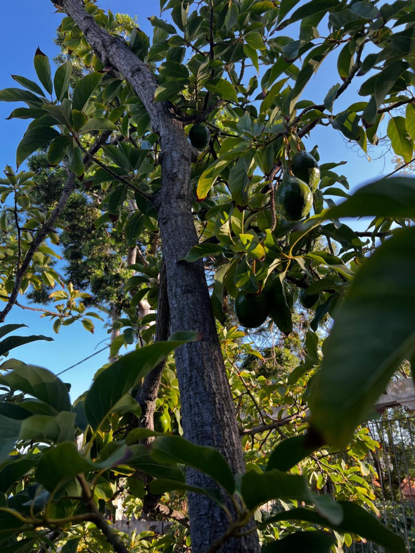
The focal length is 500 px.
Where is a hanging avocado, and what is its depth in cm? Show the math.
Location: (280, 304)
Edges: (274, 278), (287, 335)
Span in pixels = √((287 - 274)² + (335 - 278)²) = 58 px
Physical span ≈ 11.2 cm
Distance from the camera = focal length × physical span / span in pixels = 500 × 11.2 / 58 = 96.6 cm
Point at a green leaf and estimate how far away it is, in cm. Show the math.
Location: (127, 376)
Edges: (85, 411), (189, 331)
Span in pixels = √((189 - 85)² + (411 - 331)²) = 131 px
Physical span ≈ 14.4 cm
Distance from the camera = focal length × physical span / span in pixels = 500 × 14.4 / 131 = 55.0 cm
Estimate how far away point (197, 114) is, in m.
1.226
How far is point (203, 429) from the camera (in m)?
0.695
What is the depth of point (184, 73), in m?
1.126
